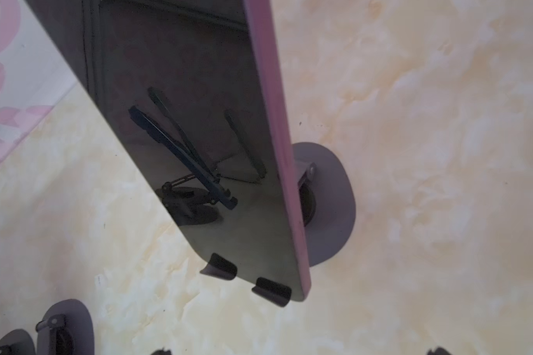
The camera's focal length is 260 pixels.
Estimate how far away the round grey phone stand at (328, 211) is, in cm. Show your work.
Real size ≈ 7.1 cm
Opposite edges: (319, 144), (335, 253)
Apparent size = √((335 − 319)² + (253 − 144)²) = 110 px
Depth = focal length × real size ÷ apparent size = 260 × 7.1 ÷ 110 = 16.8 cm
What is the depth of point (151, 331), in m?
0.213
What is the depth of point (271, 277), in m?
0.130
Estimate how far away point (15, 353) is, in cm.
26.9
